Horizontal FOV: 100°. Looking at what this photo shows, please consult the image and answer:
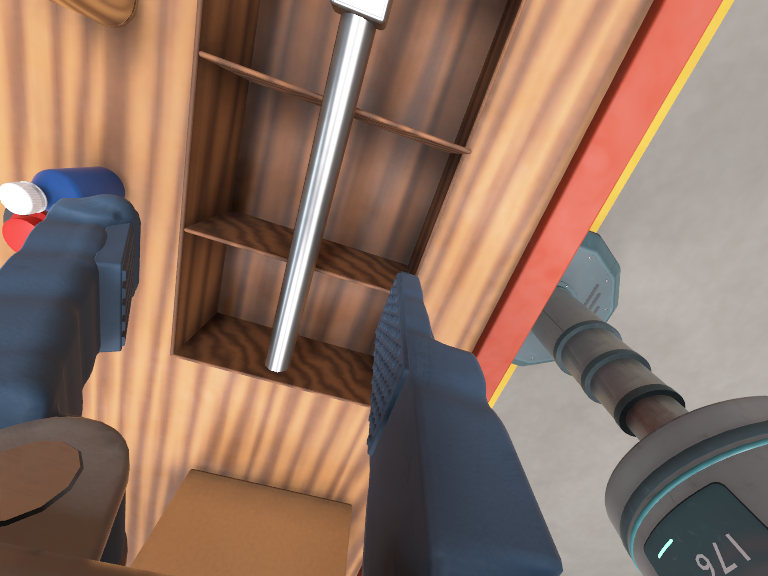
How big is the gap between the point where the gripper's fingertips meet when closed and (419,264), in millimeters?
130

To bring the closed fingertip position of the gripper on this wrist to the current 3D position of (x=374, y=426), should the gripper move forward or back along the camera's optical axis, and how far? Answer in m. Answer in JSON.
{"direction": "back", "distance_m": 0.057}

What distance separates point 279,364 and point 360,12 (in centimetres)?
22.9

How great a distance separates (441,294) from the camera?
1.102 feet

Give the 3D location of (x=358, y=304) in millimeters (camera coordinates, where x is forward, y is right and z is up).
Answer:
(338, -27, -17)

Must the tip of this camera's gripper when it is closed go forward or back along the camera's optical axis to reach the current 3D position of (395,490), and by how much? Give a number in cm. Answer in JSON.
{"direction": "back", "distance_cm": 8.3}

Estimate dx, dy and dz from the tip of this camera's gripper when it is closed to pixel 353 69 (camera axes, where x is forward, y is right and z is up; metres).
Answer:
(0.032, -0.017, 0.125)

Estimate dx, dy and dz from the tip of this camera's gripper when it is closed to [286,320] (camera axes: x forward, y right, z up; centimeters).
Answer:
(9.2, -7.2, -1.8)

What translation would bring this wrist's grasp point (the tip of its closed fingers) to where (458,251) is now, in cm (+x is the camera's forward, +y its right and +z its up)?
(17.3, 7.3, 4.2)

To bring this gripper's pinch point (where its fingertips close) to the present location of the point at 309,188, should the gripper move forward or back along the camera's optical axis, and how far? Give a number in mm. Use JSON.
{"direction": "forward", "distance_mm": 57}

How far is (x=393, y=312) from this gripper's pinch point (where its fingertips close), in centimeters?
2.8

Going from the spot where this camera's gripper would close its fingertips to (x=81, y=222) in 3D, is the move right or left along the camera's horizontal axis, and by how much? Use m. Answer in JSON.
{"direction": "left", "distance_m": 0.086}

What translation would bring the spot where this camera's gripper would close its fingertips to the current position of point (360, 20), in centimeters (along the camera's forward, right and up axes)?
(2.3, -1.3, 14.4)

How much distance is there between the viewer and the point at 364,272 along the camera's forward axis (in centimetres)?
26.4

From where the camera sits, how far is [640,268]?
1.204 m

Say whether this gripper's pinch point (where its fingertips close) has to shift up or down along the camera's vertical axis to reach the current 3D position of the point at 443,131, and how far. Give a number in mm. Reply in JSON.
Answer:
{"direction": "up", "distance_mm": 138}

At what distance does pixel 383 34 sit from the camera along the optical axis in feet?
0.813

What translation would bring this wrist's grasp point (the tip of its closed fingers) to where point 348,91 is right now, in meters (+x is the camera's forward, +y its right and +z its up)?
(0.036, -0.020, 0.116)
